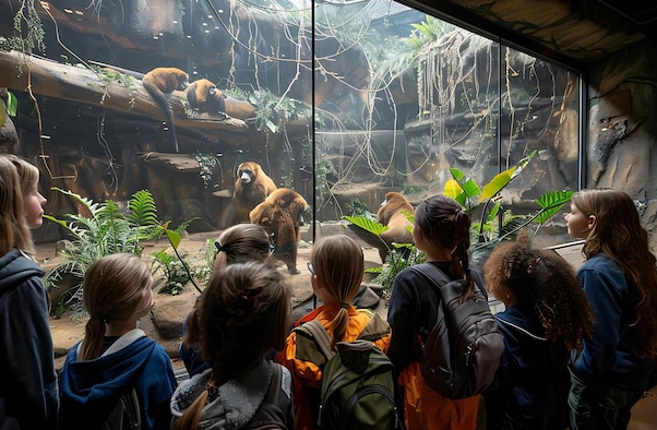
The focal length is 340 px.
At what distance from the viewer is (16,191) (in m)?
1.04

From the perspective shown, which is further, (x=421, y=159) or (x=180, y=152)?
(x=421, y=159)

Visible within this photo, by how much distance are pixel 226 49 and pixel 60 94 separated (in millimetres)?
2312

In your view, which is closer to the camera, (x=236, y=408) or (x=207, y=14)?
(x=236, y=408)

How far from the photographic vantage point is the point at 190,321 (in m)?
1.09

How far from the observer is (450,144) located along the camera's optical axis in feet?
22.8

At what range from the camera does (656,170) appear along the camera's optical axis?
15.2 ft

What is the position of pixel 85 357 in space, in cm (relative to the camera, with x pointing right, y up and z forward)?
(-75, -44, 104)

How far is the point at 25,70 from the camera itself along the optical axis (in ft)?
9.68

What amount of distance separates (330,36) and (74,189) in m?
4.85

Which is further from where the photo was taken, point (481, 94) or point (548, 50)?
point (481, 94)

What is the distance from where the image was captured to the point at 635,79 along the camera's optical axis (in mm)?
4495

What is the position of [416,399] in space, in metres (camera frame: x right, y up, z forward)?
(0.35, -0.74, 1.34)

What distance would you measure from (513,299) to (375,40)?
6.26 meters

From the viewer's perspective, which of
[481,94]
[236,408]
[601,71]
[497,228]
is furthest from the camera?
[481,94]

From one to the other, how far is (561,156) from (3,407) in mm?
6856

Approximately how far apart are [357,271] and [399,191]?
5813 millimetres

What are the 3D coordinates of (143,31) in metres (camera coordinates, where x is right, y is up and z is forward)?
(-2.25, 2.23, 4.08)

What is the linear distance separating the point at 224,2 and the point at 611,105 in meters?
5.64

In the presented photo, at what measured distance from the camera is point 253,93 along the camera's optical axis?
16.9ft

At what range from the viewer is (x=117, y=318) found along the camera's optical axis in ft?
3.52

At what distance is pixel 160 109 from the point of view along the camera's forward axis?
13.9 feet

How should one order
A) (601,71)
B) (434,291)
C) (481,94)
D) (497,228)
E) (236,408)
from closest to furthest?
(236,408)
(434,291)
(497,228)
(601,71)
(481,94)
